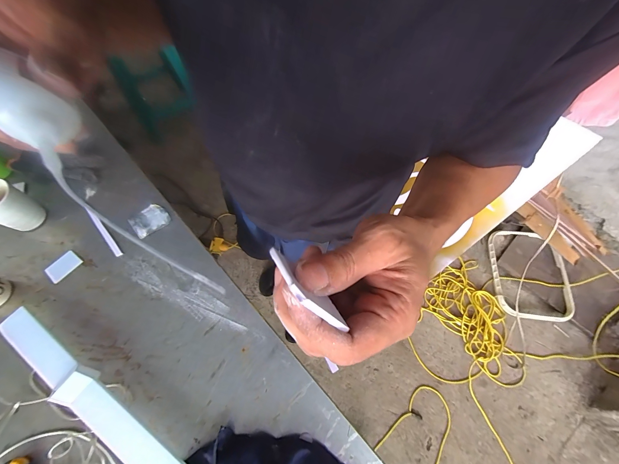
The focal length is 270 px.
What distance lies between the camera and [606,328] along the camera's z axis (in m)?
1.28

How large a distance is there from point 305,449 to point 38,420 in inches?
16.79

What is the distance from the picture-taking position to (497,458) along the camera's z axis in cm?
104.8

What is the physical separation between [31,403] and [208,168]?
1224mm

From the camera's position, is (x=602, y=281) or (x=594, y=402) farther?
(x=602, y=281)

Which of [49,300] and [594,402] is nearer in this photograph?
[49,300]

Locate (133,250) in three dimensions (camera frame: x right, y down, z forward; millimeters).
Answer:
(-355, 38, 536)

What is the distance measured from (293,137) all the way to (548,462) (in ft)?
5.28

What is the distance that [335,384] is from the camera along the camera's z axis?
1.13 metres

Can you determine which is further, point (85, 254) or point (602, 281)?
point (602, 281)

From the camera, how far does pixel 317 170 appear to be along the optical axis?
11.27 inches

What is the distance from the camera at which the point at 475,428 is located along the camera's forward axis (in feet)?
3.56

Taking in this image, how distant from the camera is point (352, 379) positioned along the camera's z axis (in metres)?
1.14

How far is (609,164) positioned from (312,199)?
1.54 m

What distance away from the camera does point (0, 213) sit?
19.21 inches

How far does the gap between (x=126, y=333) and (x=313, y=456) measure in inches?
14.66

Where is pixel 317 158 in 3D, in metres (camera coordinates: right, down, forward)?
(0.008, -0.076, 0.274)

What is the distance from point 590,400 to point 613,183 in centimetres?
93.7

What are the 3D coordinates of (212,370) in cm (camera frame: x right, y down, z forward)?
(-16.5, 23.5, 45.1)

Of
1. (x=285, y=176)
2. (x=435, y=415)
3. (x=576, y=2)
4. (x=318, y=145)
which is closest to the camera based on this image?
(x=576, y=2)

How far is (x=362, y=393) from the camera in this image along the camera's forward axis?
1118 mm

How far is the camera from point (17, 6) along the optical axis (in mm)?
151

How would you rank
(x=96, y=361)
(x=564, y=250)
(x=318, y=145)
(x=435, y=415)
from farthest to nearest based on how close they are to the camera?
(x=564, y=250) > (x=435, y=415) > (x=96, y=361) > (x=318, y=145)
